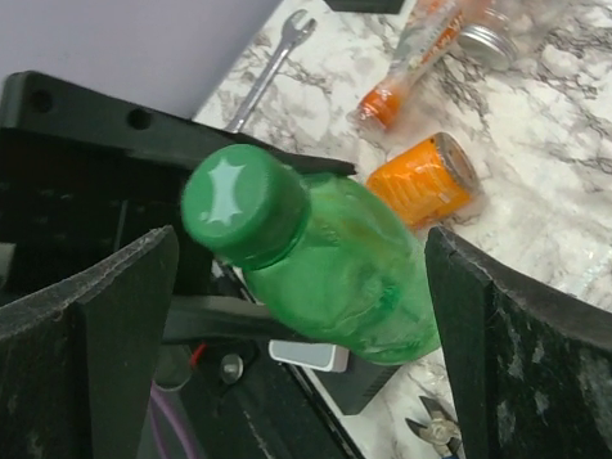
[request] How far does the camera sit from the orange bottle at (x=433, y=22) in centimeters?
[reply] About 46.8 cm from the camera.
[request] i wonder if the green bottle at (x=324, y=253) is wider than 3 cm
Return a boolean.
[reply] true
